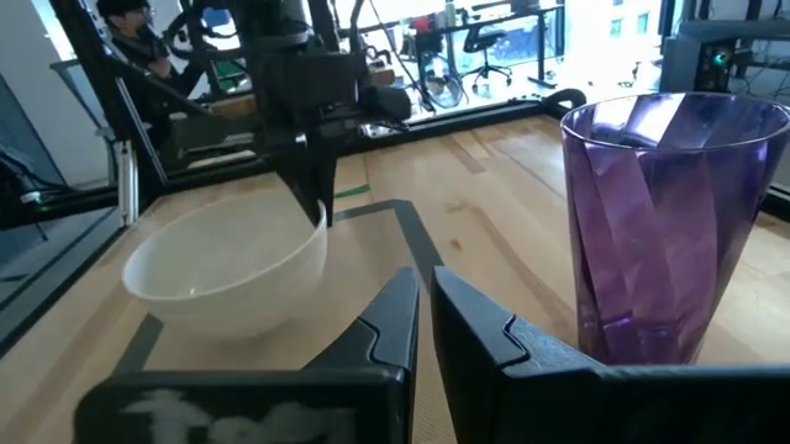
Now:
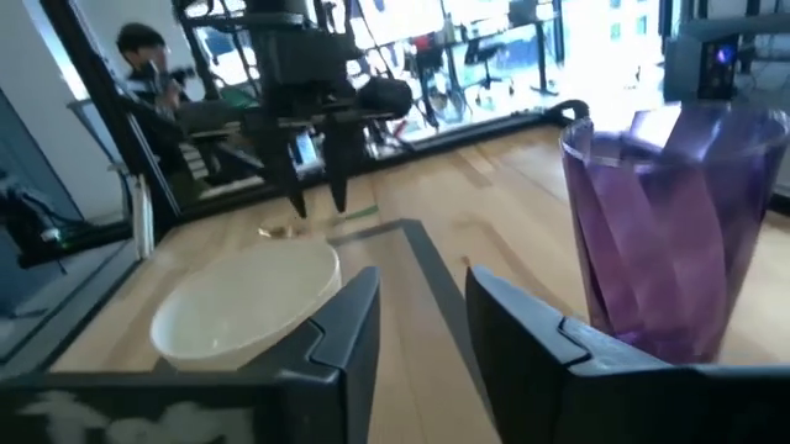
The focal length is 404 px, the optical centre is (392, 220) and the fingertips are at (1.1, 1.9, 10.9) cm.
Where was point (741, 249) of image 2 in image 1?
[733, 241]
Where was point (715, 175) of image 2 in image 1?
[715, 165]
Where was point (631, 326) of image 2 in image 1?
[618, 314]
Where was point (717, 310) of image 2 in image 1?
[705, 300]
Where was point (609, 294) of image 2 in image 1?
[599, 280]
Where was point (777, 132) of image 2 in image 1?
[777, 126]
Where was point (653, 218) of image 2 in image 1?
[651, 204]
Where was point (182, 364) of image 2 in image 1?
[161, 313]
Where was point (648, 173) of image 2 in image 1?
[649, 158]
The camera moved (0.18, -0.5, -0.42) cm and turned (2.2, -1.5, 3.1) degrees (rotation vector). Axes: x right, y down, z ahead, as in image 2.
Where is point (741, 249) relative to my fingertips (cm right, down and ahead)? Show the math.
Same point in image 1: (733, 241)
Lens distortion: small, but the parallax is too slight for a reliable depth
Depth ≈ 16.9 cm
Right of the camera ≈ 14.8 cm
Down from the camera ≈ 1.3 cm
Offset = (right, down, depth) - fingertips = (14.8, 1.3, 16.9) - (1.1, 1.9, 10.9) = (13.7, -0.6, 6.0) cm
Is that point where the fingertips would close? no
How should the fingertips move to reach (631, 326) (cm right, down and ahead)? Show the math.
Same point in image 1: (618, 314)
Lens distortion: small
Without the rotation = (618, 314) rotated by (-2.2, 1.5, -3.1) degrees = (640, 319)
Parallax in x = 640 - 631 = 9 px, too small to triangulate
Depth ≈ 20.5 cm
Right of the camera ≈ 12.3 cm
Down from the camera ≈ 5.5 cm
Offset = (right, down, depth) - fingertips = (12.3, 5.5, 20.5) - (1.1, 1.9, 10.9) = (11.2, 3.6, 9.6) cm
Is that point where the fingertips would close? no
